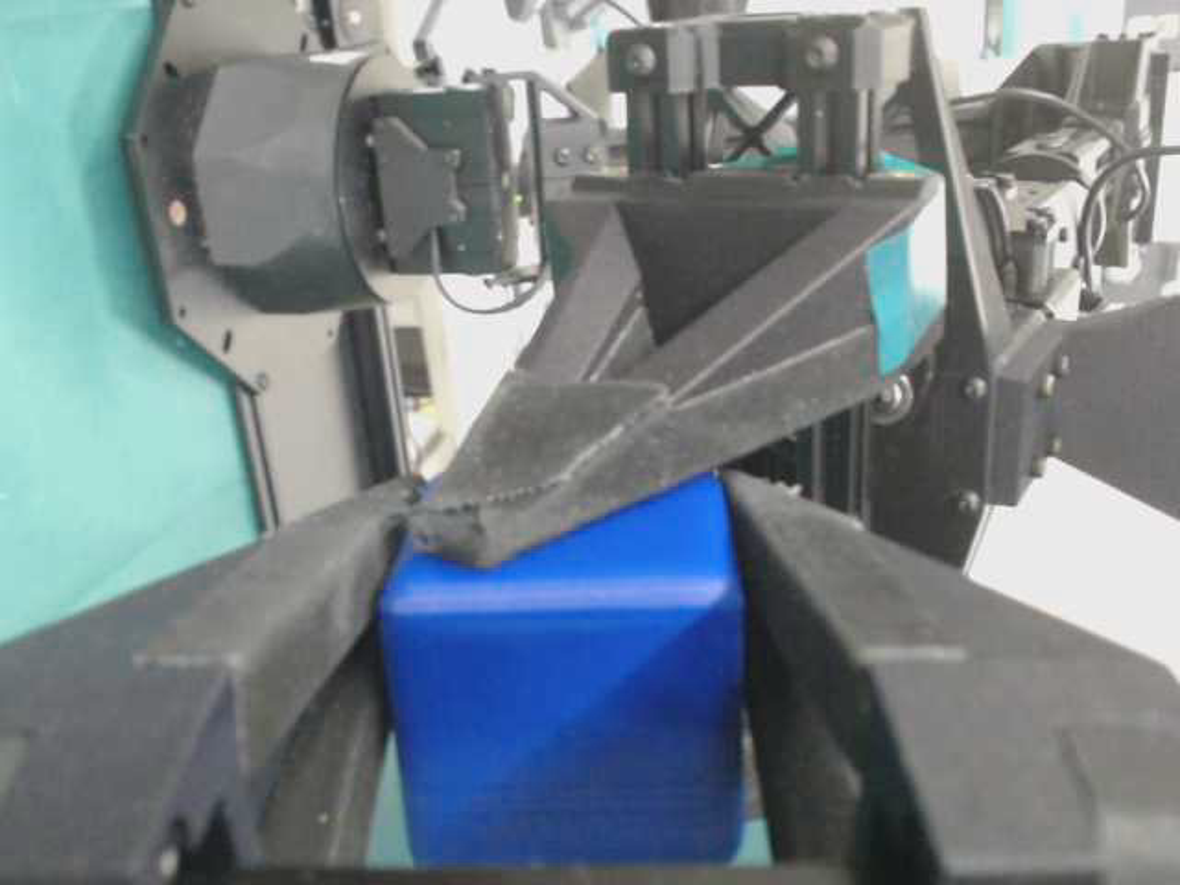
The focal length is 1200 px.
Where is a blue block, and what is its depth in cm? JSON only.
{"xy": [563, 708], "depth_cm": 12.4}
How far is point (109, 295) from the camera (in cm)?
50.2
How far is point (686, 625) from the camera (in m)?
0.121
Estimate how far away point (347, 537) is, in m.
0.126
